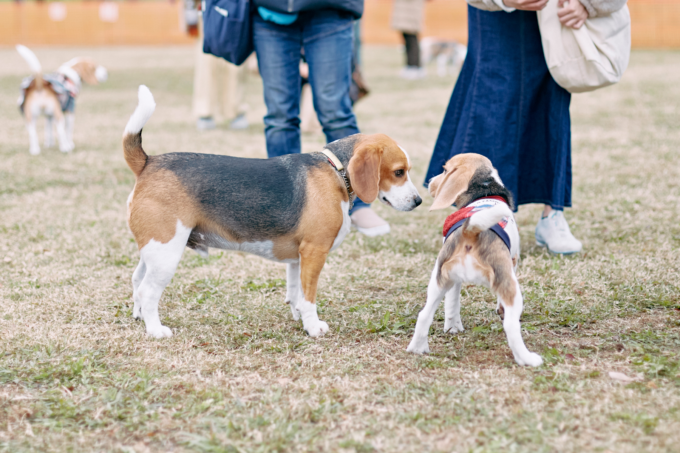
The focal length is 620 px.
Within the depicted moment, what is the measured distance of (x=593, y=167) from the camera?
655cm

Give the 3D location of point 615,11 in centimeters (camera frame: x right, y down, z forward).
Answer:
(161, -126, 362)

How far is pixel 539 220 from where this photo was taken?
4383mm

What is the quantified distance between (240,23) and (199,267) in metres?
1.60

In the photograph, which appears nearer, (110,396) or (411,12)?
(110,396)

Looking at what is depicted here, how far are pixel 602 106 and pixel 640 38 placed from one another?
1492cm

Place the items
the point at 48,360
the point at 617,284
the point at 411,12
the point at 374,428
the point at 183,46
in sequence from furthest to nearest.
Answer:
the point at 183,46 > the point at 411,12 > the point at 617,284 > the point at 48,360 > the point at 374,428

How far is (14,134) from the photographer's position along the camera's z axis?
8.75 meters

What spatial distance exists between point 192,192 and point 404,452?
1.55 m

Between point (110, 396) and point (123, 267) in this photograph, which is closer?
point (110, 396)

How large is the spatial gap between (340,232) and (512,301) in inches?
38.0

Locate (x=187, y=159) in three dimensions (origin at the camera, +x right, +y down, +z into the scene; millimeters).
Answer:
(-745, -325, 3021)

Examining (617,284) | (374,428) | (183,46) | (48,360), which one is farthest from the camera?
(183,46)

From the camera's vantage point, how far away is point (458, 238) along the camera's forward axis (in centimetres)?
265

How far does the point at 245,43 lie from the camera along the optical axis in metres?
4.11

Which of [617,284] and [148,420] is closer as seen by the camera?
[148,420]

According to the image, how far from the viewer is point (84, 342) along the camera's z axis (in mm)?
2953

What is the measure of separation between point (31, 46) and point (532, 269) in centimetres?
2924

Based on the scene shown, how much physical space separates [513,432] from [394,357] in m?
0.75

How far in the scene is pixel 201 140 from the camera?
27.2 ft

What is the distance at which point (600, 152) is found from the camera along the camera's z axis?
7.20 meters

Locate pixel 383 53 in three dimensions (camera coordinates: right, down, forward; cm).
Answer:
(166, -663, 2373)

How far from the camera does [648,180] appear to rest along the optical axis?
5.86 m
